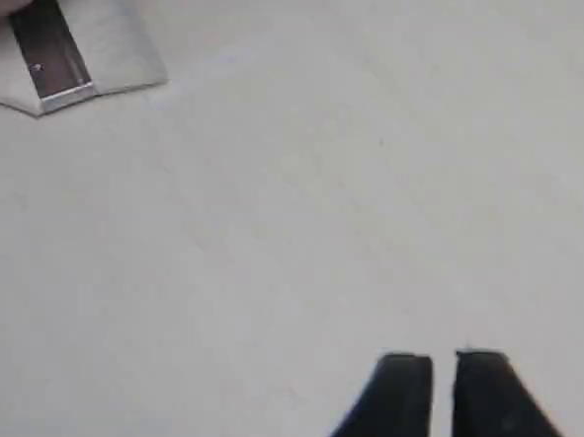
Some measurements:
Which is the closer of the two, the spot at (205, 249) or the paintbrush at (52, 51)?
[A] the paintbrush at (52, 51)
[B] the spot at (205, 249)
[B]
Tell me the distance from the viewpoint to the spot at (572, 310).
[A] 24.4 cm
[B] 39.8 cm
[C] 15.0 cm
[B]
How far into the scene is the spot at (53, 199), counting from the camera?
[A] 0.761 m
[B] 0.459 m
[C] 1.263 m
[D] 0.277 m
[B]
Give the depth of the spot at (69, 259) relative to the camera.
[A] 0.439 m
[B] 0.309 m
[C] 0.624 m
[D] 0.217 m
[A]
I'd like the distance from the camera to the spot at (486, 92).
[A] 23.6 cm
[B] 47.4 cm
[B]
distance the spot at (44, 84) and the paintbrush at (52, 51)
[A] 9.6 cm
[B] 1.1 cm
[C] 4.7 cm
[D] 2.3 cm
[D]
